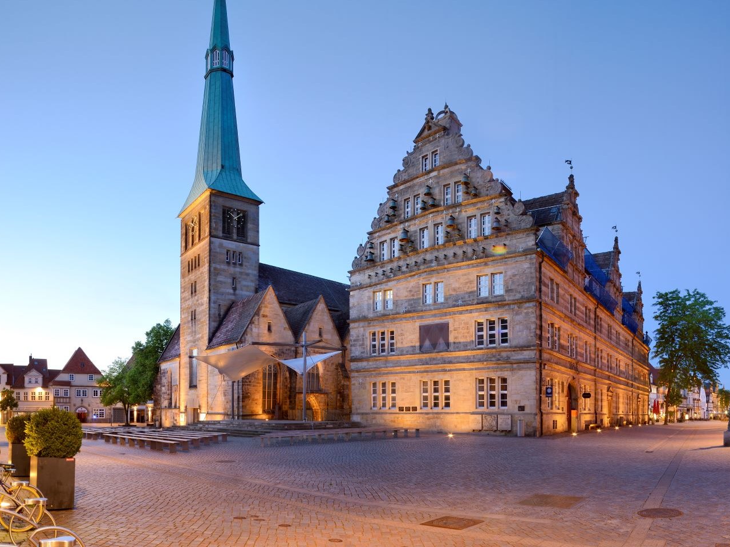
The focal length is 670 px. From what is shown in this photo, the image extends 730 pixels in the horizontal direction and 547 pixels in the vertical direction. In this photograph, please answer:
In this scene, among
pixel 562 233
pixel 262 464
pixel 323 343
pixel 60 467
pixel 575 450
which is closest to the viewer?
pixel 60 467

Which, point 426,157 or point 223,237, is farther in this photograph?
point 223,237

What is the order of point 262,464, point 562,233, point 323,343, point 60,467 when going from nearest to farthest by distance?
point 60,467 < point 262,464 < point 562,233 < point 323,343

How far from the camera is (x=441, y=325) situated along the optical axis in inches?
1585

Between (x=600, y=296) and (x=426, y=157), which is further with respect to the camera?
(x=600, y=296)

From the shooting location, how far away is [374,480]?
16.0 meters

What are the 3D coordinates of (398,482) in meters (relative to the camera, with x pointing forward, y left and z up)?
(15.47, -0.78, -4.85)

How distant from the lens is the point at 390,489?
14401 mm

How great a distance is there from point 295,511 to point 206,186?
4948 centimetres

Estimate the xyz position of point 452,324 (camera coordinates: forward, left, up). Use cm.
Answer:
(3980, -520, -303)

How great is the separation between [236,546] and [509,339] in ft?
98.3

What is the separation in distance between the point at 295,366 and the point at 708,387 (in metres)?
48.2

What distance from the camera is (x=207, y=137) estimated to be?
60578 mm

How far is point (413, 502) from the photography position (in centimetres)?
1262

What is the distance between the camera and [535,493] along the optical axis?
45.0 feet

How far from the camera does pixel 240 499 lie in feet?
42.5

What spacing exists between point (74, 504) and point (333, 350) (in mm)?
43084

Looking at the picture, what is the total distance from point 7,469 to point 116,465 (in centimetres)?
1005

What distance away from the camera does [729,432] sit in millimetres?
30385

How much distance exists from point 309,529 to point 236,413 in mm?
41393

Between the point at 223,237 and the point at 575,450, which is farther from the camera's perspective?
the point at 223,237

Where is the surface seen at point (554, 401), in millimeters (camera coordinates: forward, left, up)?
(39198, -11072, -7475)

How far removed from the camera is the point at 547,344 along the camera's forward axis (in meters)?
38.0
